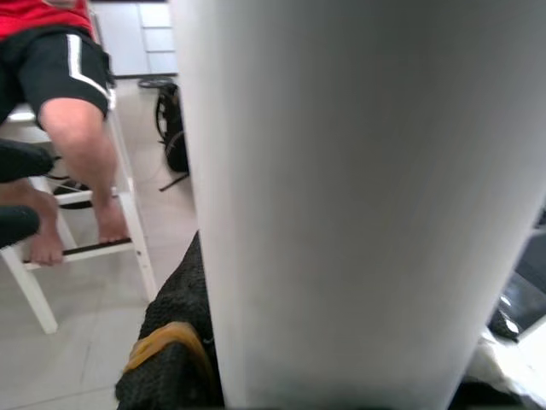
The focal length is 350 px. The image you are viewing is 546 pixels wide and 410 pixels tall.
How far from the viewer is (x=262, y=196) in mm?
79

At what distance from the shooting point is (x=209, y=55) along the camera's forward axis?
0.238ft

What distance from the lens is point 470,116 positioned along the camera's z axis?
6.7 cm

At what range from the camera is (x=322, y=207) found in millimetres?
78

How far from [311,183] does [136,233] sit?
98.4 centimetres

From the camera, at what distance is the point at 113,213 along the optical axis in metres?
0.959

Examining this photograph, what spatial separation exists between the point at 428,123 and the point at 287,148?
28 mm

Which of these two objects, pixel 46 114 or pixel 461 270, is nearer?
pixel 461 270

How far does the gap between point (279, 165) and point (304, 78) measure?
0.018 m

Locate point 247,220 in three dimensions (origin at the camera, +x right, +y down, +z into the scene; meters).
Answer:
(-0.006, 0.005, 0.083)

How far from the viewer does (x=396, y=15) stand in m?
0.062

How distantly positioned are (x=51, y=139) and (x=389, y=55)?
0.814 metres

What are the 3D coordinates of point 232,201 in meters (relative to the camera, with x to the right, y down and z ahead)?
(-0.010, 0.000, 0.083)

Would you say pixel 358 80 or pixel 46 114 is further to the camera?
pixel 46 114

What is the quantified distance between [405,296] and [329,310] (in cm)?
1.9

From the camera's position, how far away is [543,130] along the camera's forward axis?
0.072 meters

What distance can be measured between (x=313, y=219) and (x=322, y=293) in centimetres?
2.0

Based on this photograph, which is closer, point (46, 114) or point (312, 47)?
point (312, 47)

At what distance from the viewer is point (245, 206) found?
82 millimetres

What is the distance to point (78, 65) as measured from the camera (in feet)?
2.566

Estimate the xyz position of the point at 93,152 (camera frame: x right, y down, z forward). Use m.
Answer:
(-0.390, -0.103, 0.750)
